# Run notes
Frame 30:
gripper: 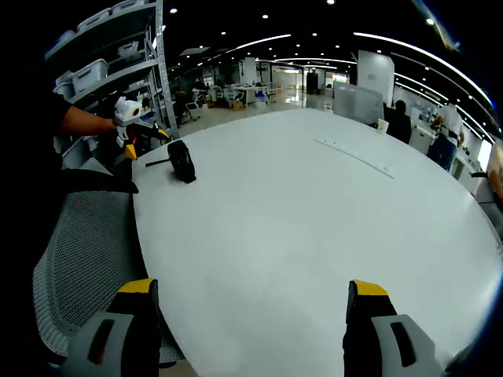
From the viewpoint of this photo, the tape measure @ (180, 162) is 35.7 cm away.
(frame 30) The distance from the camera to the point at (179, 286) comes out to 18.7 cm.
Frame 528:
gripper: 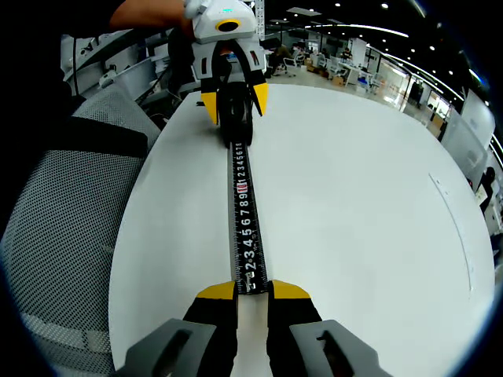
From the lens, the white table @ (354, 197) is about 17.9 cm away.
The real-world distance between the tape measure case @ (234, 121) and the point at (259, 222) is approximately 14.0 cm.
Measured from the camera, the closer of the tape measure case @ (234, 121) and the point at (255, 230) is the point at (255, 230).
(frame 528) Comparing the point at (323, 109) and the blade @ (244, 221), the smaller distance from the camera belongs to the blade @ (244, 221).
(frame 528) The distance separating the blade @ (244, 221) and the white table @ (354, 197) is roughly 13.7 cm.
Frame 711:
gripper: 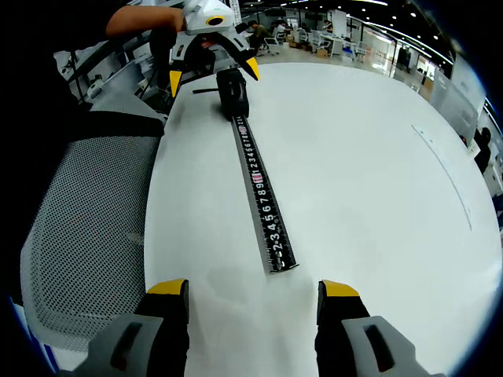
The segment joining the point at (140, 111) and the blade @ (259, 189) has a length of 32.0 cm.
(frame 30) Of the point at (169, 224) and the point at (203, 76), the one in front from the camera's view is the point at (169, 224).
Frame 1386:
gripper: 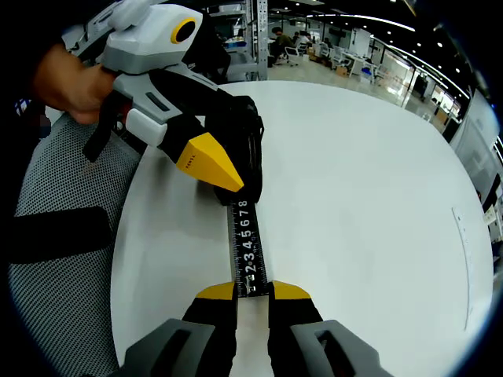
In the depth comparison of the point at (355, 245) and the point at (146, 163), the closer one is the point at (355, 245).
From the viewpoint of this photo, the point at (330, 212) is 16.0 cm away.
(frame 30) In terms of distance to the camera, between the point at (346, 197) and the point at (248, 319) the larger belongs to the point at (346, 197).
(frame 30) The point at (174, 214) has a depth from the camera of 28.9 cm.
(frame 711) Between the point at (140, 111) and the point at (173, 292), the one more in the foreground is the point at (173, 292).
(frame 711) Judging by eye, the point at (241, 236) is 16.7 cm from the camera.
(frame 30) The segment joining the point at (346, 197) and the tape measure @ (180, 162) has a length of 36.9 cm.
